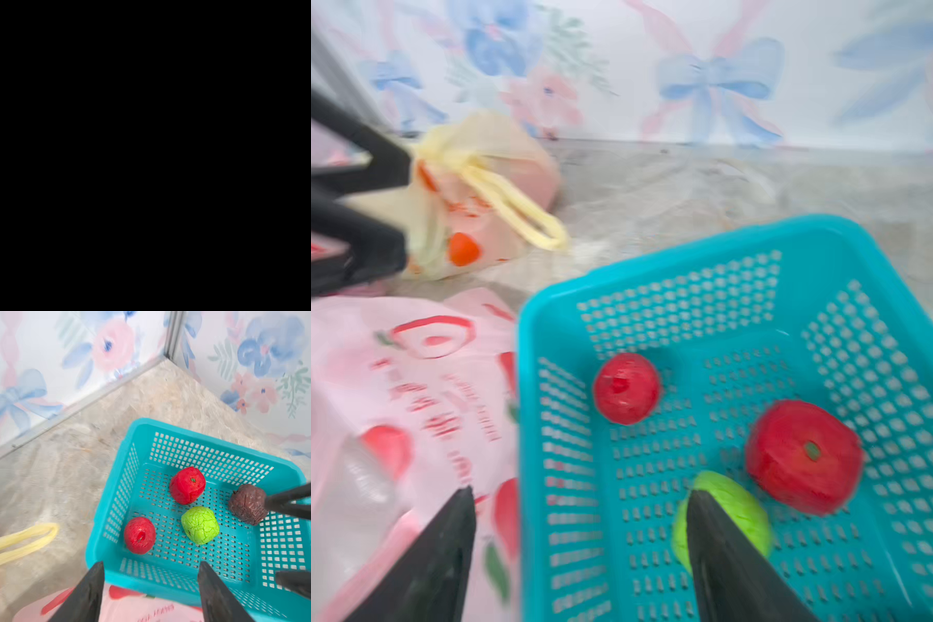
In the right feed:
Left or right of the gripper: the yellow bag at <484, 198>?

left

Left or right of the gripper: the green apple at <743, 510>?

right

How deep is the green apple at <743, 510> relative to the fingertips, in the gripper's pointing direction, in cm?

9.3 centimetres

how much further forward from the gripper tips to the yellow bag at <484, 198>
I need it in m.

0.324 metres

